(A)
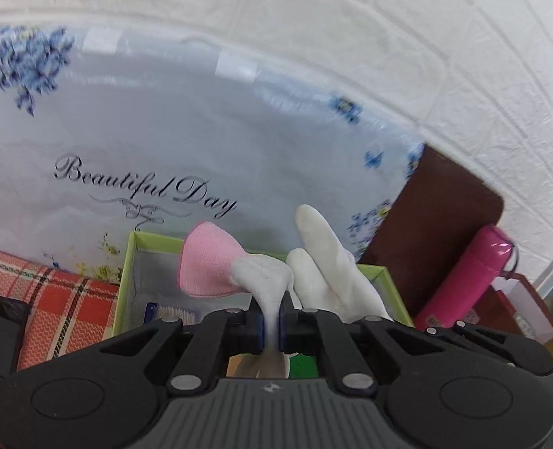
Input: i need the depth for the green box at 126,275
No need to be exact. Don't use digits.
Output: two hundred millimetres
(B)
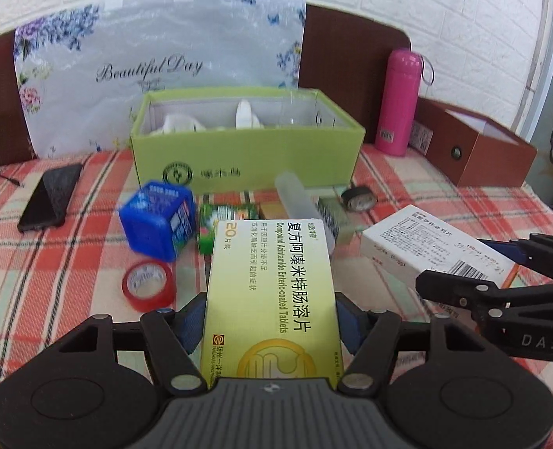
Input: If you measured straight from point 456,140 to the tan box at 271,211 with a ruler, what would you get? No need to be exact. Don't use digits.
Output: three hundred seventy-three millimetres
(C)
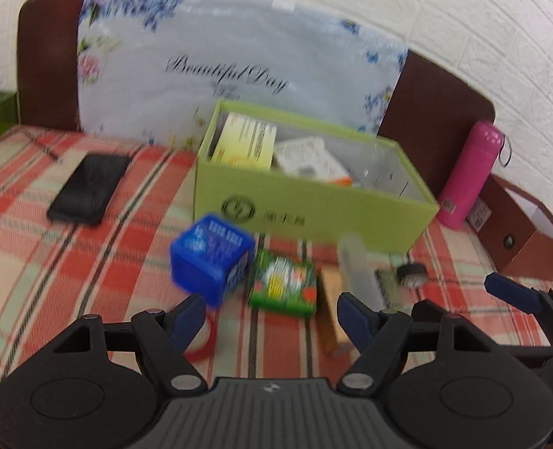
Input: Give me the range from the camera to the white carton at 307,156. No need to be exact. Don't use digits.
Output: three hundred fifty-three millimetres
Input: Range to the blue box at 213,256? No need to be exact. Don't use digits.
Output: two hundred twenty-two millimetres
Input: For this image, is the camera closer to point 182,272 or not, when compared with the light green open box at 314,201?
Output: yep
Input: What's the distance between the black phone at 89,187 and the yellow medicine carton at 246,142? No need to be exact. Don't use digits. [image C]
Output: two hundred one millimetres
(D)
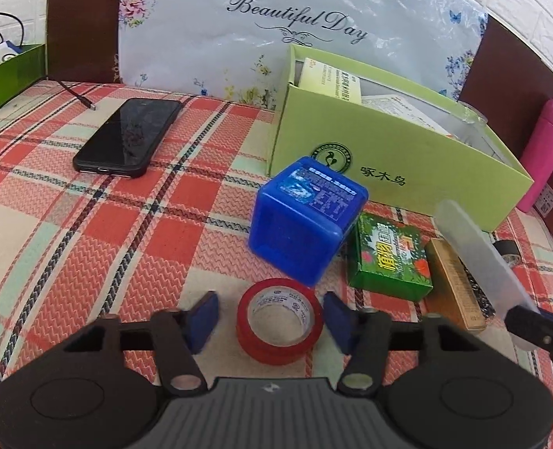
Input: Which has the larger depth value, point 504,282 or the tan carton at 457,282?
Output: the tan carton at 457,282
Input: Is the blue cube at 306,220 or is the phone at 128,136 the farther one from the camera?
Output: the phone
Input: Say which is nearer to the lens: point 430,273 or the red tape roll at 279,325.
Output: the red tape roll at 279,325
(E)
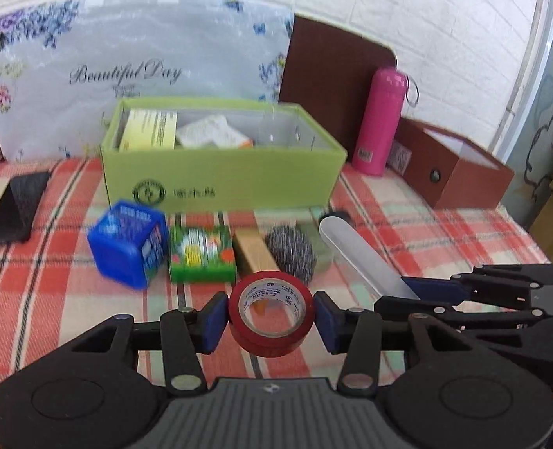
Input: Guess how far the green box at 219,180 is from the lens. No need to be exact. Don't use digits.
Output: three hundred nine millimetres
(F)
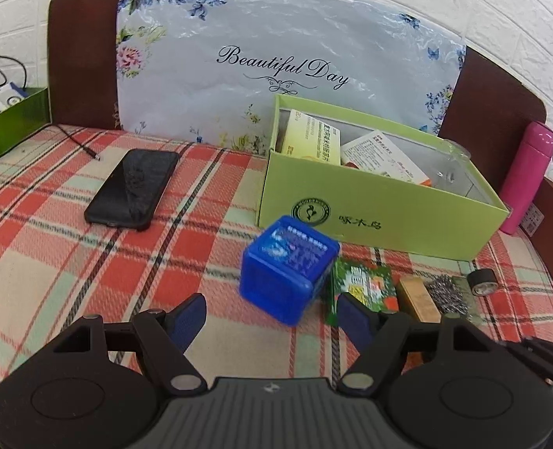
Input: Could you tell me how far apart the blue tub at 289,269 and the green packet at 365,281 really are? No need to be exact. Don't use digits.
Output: eighty-seven millimetres
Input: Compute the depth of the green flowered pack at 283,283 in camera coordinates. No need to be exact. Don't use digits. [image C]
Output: two hundred sixty-three millimetres
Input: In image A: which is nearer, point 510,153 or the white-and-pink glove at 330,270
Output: the white-and-pink glove at 330,270
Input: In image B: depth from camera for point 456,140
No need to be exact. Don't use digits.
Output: four hundred twenty-six millimetres
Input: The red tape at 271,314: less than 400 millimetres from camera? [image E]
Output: yep
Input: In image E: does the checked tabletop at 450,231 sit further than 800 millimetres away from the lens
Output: nope
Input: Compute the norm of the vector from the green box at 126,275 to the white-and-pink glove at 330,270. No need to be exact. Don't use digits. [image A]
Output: one hundred fifty-one millimetres
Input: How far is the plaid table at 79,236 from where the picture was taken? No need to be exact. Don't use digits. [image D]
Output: one hundred sixty-seven millimetres
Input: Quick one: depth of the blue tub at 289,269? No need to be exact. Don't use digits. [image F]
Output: one hundred eighty-seven millimetres
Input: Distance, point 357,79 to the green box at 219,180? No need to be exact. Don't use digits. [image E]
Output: three hundred eighteen millimetres
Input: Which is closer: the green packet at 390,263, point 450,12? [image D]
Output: the green packet at 390,263
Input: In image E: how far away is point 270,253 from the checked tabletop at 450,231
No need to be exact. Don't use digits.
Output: three hundred forty millimetres
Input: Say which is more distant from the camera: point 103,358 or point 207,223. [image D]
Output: point 207,223
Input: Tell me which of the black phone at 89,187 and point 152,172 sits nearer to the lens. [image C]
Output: the black phone at 89,187
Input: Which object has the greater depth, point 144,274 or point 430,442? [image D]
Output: point 144,274
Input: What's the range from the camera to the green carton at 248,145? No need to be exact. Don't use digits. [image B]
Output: three hundred thirteen millimetres
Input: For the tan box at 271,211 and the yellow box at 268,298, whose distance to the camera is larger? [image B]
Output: the tan box
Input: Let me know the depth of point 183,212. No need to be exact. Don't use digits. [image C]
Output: three hundred twenty millimetres
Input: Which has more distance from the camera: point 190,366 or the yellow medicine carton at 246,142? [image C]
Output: the yellow medicine carton at 246,142
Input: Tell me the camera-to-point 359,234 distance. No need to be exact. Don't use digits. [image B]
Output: three hundred thirty-four millimetres
